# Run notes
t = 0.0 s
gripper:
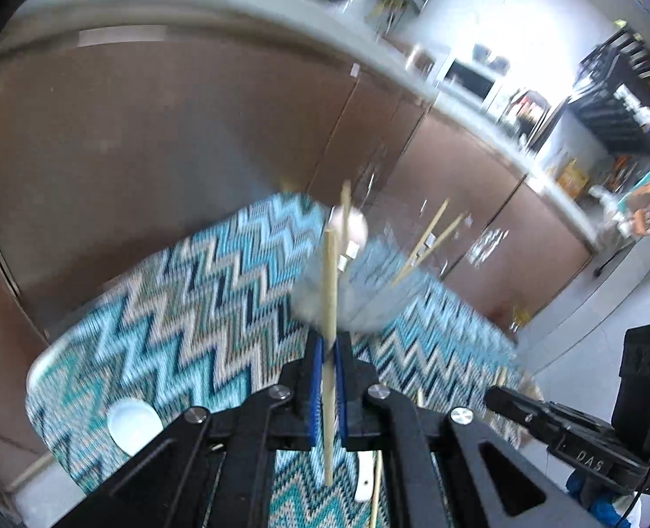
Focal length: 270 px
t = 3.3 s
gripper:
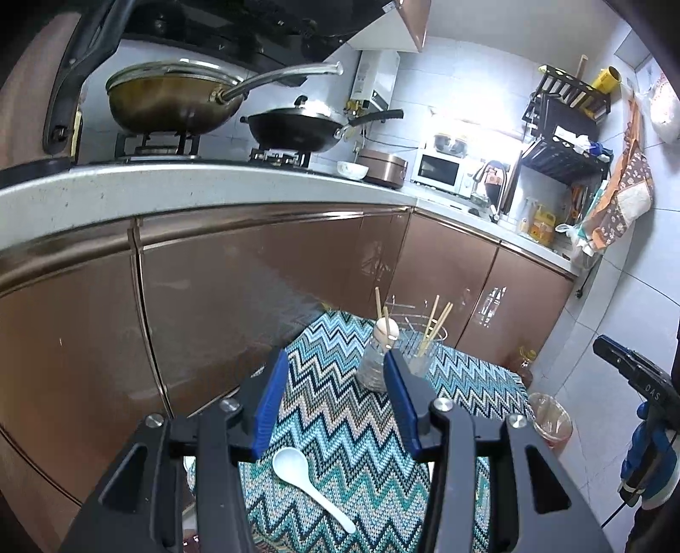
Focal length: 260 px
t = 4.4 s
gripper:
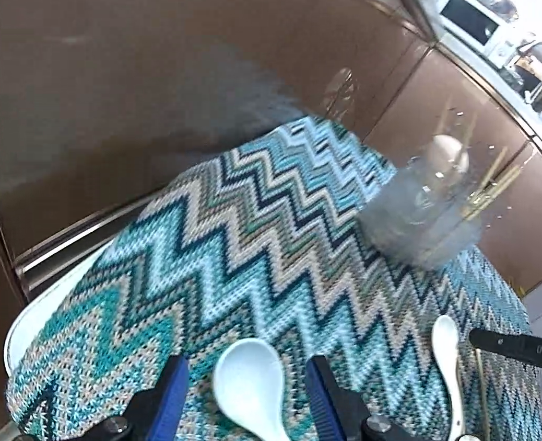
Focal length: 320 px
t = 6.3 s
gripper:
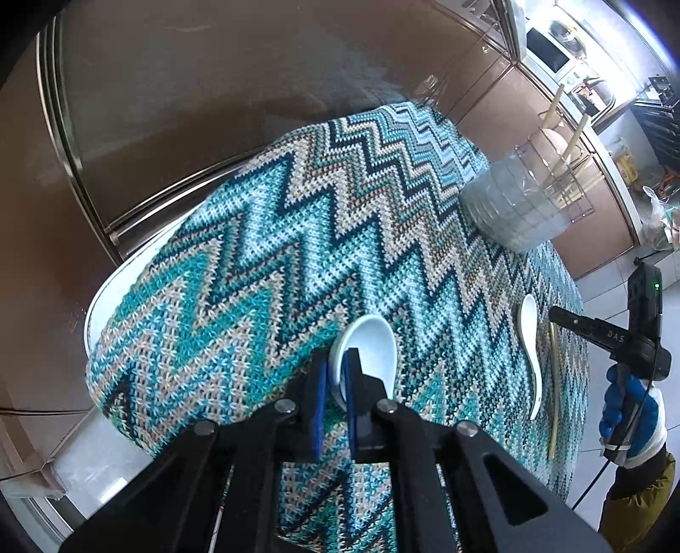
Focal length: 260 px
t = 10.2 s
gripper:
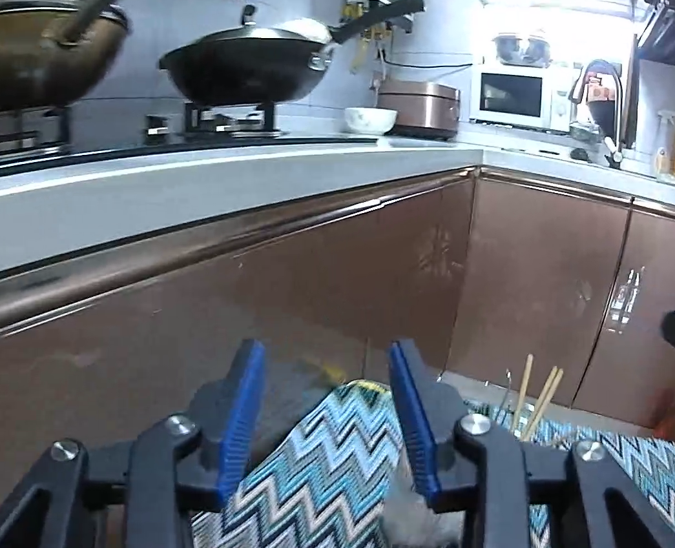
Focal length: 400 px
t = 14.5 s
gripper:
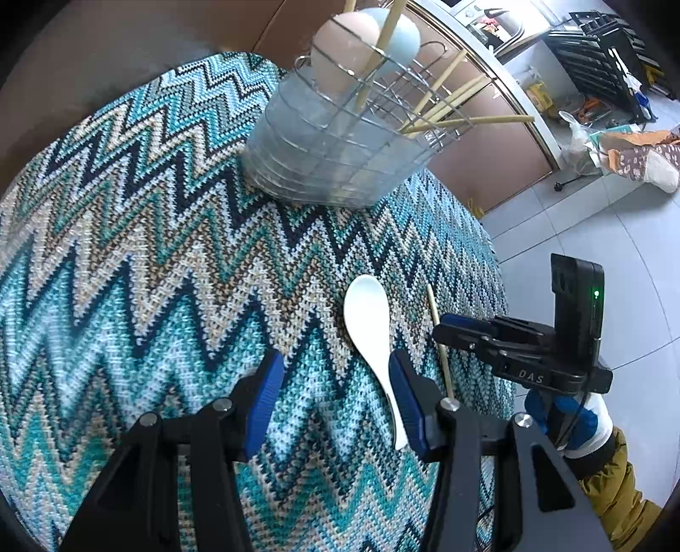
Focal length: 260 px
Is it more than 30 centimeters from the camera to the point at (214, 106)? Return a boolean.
false
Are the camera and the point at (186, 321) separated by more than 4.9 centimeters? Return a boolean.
true
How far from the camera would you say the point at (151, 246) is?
12.3 centimeters
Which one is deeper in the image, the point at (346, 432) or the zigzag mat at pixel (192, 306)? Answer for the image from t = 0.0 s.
the zigzag mat at pixel (192, 306)
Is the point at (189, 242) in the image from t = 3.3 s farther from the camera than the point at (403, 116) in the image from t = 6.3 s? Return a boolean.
false
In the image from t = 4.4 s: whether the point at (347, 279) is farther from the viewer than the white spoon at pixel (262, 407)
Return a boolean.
true
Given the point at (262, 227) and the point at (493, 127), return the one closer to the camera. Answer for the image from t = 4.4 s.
the point at (262, 227)
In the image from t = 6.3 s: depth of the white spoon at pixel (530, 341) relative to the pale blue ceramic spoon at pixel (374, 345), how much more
8.2 centimeters
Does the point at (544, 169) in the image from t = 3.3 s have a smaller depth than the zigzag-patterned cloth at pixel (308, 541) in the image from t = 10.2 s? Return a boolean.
false
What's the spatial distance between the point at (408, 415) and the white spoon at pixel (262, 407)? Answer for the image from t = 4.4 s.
13.8 centimeters
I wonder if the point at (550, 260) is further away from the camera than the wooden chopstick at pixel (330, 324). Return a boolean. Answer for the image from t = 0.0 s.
true
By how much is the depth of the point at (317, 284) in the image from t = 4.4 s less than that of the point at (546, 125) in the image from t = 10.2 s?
102.9 centimeters
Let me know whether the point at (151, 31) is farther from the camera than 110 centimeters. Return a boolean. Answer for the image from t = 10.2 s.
false
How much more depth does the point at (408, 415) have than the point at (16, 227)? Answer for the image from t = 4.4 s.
3.4 centimeters
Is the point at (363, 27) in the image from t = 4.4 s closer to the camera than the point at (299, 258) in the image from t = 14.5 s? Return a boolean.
false
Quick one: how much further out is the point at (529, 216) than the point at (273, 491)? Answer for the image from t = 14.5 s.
68.2 centimeters
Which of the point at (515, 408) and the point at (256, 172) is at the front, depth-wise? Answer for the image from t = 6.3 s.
the point at (256, 172)
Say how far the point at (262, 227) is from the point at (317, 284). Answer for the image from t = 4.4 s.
6.8 centimeters
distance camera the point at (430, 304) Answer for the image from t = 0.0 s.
44.9 centimeters
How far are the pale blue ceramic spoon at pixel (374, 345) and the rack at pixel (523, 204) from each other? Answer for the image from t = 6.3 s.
21.6 centimeters
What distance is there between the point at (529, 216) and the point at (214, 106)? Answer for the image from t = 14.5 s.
106.5 centimeters
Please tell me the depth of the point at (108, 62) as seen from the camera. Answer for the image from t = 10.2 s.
38.4 centimeters
